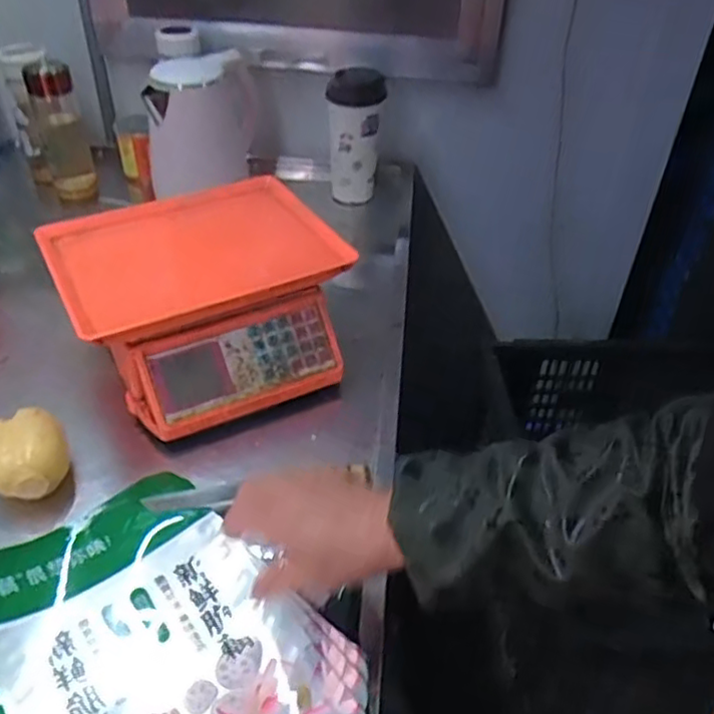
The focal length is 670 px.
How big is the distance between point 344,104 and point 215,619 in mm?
744

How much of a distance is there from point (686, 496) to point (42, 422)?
1.814 feet

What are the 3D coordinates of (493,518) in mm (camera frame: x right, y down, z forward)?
(85, 101, 417)

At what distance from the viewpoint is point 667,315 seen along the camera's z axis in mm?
1270

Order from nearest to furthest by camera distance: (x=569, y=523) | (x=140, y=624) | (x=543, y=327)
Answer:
1. (x=569, y=523)
2. (x=140, y=624)
3. (x=543, y=327)

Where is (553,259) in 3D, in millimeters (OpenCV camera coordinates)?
(352, -176, 1205)

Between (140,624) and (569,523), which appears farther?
(140,624)

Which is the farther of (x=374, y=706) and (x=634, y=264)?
(x=634, y=264)

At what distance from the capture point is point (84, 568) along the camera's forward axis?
56.1 centimetres

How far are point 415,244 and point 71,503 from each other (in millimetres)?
875

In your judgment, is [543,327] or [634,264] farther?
[543,327]

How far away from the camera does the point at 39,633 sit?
1.689 feet

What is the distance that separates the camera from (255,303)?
2.329ft

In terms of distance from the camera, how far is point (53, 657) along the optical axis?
0.51 metres

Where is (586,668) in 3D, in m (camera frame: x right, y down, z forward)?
(0.199, 0.271, 0.584)

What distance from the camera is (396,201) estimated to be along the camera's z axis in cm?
128.8

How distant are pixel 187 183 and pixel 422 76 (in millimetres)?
433

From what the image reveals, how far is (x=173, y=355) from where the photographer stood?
2.213 feet

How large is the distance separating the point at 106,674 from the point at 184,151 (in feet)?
2.48

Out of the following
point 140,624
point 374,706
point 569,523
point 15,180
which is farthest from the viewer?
point 15,180

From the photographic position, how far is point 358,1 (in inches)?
43.74

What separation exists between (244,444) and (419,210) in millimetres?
720

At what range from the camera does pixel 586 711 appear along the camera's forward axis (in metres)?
0.64
